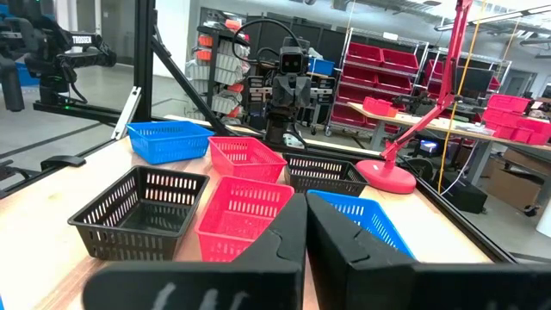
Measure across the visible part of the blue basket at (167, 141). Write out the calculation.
Actual span ≈ 14.9 cm
Edges: (132, 144), (207, 140)
Apparent span = √((207 - 132)² + (144 - 140)²) = 75 px
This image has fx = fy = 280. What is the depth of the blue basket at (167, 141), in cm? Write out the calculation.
Depth = focal length × actual span / apparent span = 280 × 14.9 / 75 = 55.6 cm
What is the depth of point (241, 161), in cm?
62.3
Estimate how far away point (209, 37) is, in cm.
250.6
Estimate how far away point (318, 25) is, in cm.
406.9
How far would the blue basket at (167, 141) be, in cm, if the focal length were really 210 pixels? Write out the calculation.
Depth = focal length × actual span / apparent span = 210 × 14.9 / 75 = 41.7 cm
